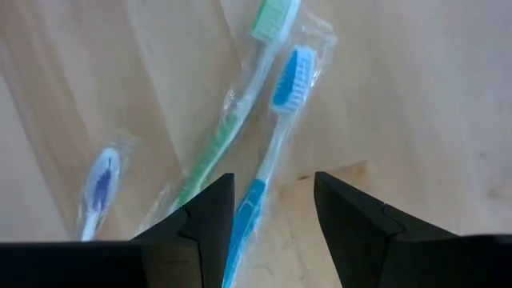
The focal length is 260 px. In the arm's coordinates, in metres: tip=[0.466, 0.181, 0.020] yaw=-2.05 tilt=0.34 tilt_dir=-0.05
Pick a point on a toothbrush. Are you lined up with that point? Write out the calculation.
Toothbrush: pixel (294, 86)
Where the gripper would land: (282, 176)
Error right in the image ≈ 0.006 m
Error up in the image ≈ 0.043 m
Image right, in the arm's axes = (cos(yaw), sin(yaw)) = (cos(-2.05), sin(-2.05)) = (-0.461, -0.887)
Image up, in the arm's axes = (-sin(yaw), cos(yaw)) = (0.887, -0.461)
Move = error right × image right + error up × image up = 0.006 × (-0.461, -0.887) + 0.043 × (0.887, -0.461) = (0.035, -0.025) m
New position = tip + move = (0.466, 0.181) + (0.035, -0.025) = (0.501, 0.156) m
Length of the move = √(0.035² + (-0.025)²) = 0.043 m
Lined up (within 0.02 m)? 0.043 ≥ 0.02, so no
